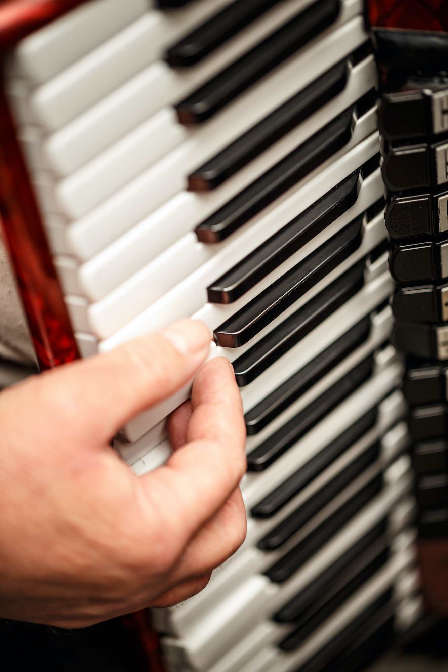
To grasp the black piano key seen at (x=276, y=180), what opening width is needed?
0.4 inches
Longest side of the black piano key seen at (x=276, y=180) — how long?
3.1 inches
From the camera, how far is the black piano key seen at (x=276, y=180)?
15.9 inches
